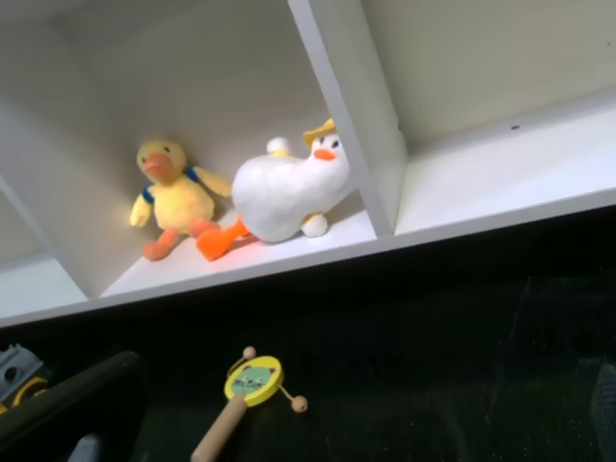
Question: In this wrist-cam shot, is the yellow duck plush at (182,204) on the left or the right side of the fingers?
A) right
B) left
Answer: B) left

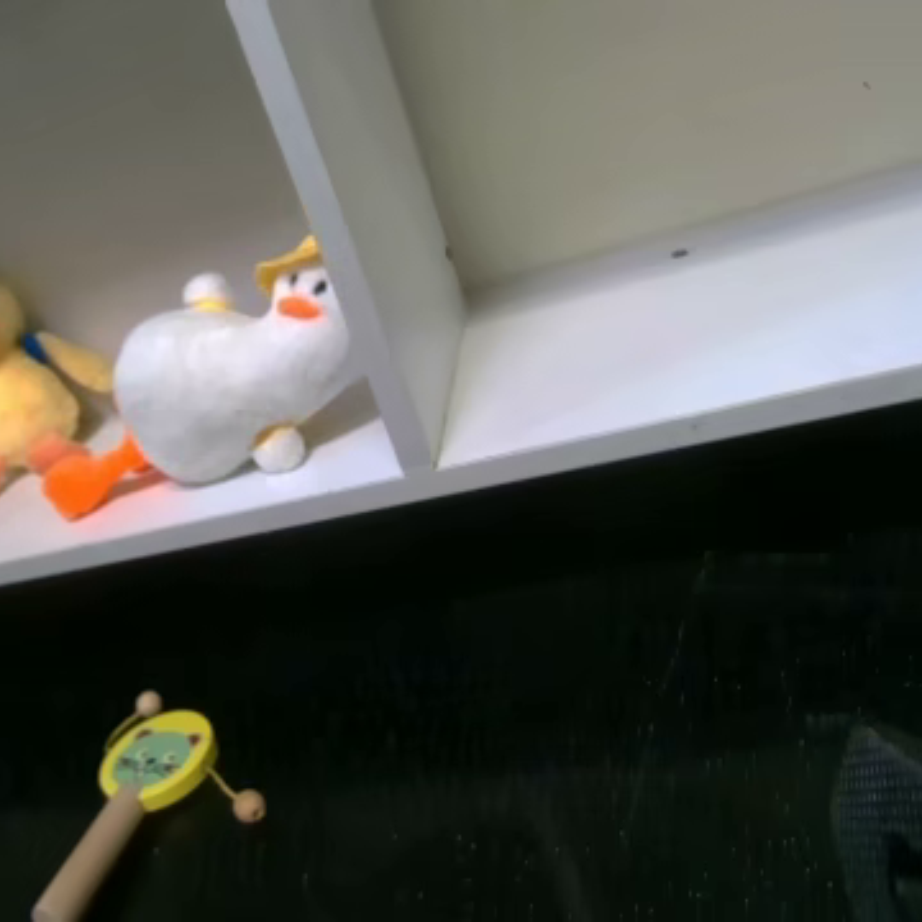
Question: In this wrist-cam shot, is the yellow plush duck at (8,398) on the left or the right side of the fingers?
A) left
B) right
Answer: A) left

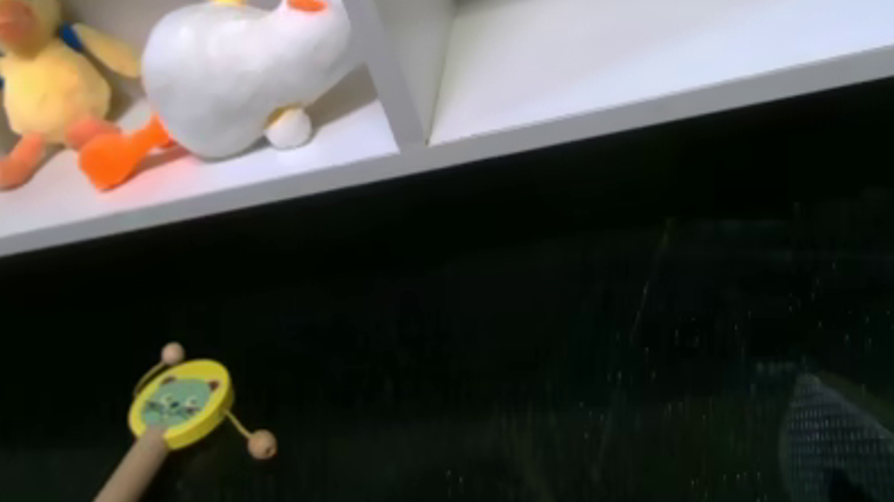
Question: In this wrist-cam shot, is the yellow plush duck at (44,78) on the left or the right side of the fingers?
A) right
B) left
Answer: B) left

